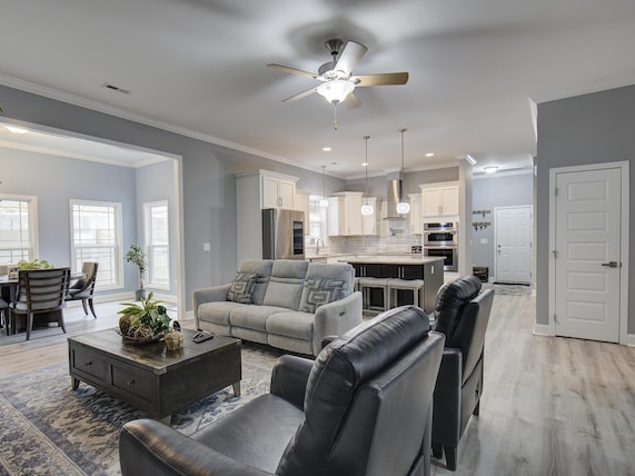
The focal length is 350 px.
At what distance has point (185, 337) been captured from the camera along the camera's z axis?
2.85m

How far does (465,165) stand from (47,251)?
26.0 feet

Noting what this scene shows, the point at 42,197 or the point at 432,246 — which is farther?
the point at 432,246

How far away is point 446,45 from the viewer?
3.02m

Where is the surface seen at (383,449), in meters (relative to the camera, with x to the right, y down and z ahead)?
(0.19, 0.61, 1.02)

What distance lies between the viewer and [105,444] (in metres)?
2.18

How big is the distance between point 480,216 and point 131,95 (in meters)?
8.56

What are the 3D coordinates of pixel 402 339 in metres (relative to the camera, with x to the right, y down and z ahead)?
(0.29, 0.35, 1.20)

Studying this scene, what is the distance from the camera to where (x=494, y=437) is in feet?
7.31

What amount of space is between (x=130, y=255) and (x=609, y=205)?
24.7ft

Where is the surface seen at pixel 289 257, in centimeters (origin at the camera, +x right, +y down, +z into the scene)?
(-48, 33, 609)

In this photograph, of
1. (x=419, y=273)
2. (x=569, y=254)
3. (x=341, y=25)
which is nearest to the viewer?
(x=341, y=25)

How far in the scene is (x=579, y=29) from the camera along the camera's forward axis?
2.84 m

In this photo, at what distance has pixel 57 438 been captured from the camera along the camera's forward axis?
2.23 meters

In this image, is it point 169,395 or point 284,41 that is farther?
point 284,41

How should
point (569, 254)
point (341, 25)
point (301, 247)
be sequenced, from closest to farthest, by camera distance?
point (341, 25) < point (569, 254) < point (301, 247)

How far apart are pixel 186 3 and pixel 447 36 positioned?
203 cm

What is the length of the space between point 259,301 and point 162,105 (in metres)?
2.67

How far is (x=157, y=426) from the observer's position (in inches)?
48.6

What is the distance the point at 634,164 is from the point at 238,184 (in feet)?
17.4

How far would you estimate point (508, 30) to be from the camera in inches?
111

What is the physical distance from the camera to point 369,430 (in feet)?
3.03

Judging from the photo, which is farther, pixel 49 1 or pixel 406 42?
pixel 406 42
